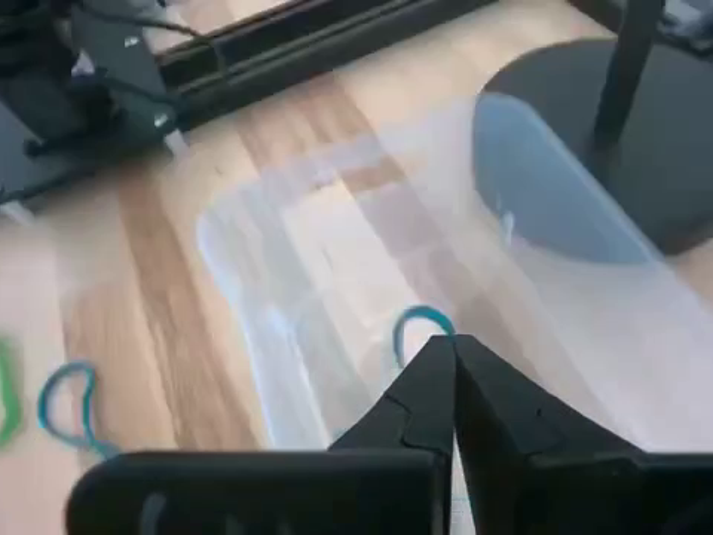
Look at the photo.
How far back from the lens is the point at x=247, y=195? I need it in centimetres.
Looks like 30.6cm.
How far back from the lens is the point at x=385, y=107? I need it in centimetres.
Looks like 32.6cm.
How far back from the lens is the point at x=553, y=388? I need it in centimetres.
Looks like 20.5cm.
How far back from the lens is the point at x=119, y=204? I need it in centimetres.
Looks like 32.3cm.
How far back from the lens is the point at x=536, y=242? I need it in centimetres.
Looks like 24.5cm.
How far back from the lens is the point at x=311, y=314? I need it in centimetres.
Looks like 25.0cm.
